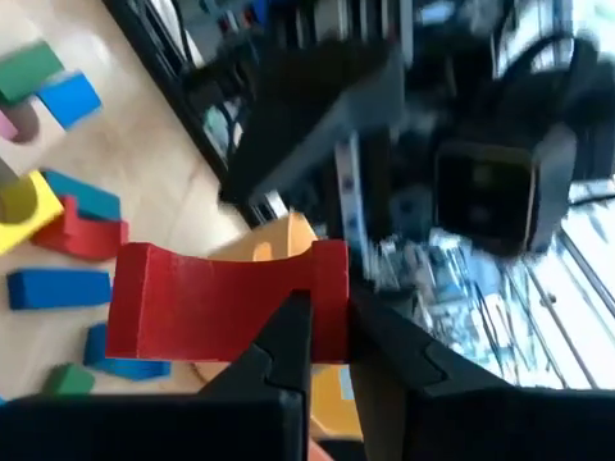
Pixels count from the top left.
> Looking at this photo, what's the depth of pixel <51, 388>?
24.0 cm
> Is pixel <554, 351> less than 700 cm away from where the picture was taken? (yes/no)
Yes
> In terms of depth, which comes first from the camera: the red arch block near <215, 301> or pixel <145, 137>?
The red arch block near <215, 301>
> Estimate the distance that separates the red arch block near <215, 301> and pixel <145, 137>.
36.8 cm
